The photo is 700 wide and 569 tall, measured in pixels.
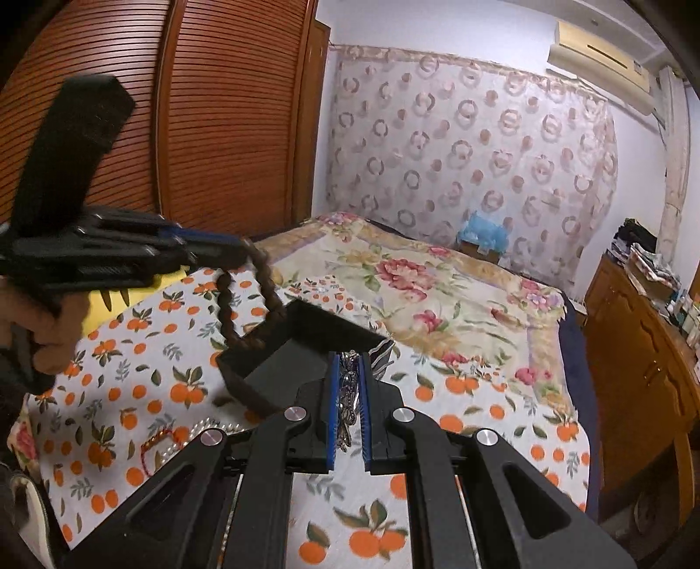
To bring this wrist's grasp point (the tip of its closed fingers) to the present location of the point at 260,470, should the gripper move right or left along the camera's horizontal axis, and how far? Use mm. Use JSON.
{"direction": "left", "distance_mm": 24}

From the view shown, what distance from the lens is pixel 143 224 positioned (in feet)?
0.463

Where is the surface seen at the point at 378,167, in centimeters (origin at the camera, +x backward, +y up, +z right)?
(-197.0, 102.0, 23.4)

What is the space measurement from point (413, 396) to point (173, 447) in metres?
0.260

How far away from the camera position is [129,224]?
131 millimetres

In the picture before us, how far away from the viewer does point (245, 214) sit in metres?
1.115

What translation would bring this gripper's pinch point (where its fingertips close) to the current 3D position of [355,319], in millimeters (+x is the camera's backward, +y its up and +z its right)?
(-555, -25, 16)

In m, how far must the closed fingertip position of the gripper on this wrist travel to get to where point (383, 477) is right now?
0.148

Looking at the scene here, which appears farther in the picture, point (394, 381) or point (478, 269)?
point (478, 269)

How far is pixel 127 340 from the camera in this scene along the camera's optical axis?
0.287 meters

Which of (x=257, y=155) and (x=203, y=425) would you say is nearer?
(x=203, y=425)

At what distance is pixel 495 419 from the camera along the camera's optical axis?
0.819ft

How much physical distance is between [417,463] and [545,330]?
111.8cm

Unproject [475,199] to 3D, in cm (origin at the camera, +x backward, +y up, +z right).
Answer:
(-173.6, 70.6, 93.2)

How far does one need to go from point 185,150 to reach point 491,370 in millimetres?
1208

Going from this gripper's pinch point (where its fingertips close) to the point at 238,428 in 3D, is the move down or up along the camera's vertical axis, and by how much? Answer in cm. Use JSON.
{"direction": "down", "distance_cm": 9.3}

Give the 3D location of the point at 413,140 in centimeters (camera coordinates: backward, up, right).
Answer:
(-173.8, 115.7, 48.1)

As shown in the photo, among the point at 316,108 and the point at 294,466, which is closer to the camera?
the point at 294,466

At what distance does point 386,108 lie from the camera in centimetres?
169.4

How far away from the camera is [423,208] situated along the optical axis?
6.425ft

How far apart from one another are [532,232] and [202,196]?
201.6cm

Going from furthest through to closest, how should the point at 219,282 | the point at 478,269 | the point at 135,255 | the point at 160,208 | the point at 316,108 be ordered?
the point at 316,108, the point at 478,269, the point at 160,208, the point at 219,282, the point at 135,255

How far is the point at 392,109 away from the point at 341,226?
1.164m

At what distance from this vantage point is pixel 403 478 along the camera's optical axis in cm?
19.9

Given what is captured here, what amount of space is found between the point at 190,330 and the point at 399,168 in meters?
1.970

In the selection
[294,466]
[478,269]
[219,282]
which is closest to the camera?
[294,466]

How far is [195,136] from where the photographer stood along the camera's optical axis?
0.724 m
